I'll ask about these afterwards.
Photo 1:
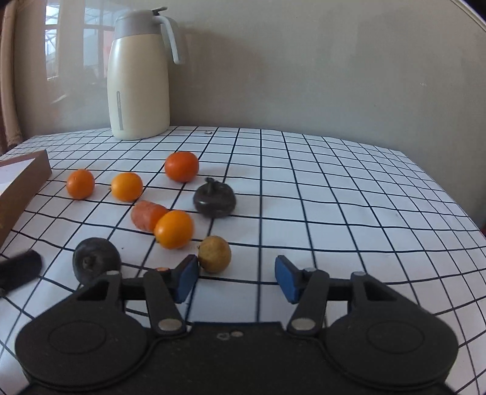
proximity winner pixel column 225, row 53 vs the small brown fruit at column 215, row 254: The small brown fruit at column 215, row 254.
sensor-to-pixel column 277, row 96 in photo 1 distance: 0.46m.
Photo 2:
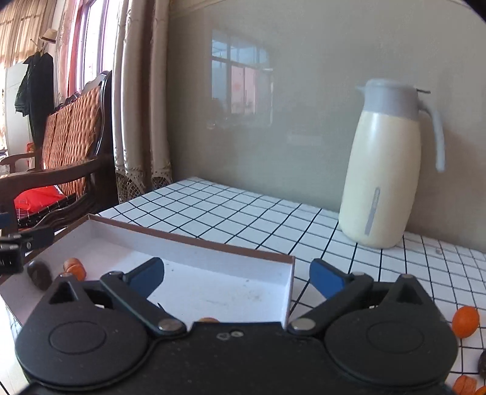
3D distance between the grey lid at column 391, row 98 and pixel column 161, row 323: 0.37m.
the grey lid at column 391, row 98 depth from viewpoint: 0.25m.
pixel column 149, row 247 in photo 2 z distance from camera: 0.30m.
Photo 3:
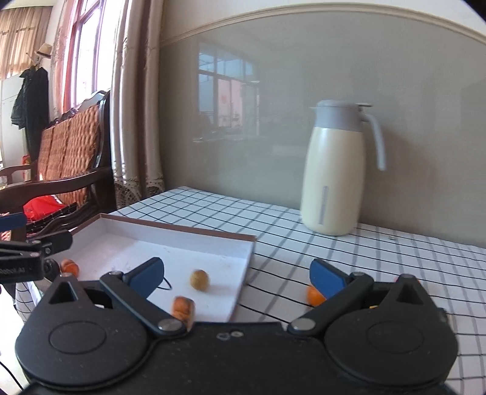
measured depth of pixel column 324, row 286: 0.11m.
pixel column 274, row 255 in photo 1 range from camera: 0.19m.
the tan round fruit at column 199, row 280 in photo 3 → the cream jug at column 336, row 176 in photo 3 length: 0.31m.
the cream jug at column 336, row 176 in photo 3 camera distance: 0.41m.
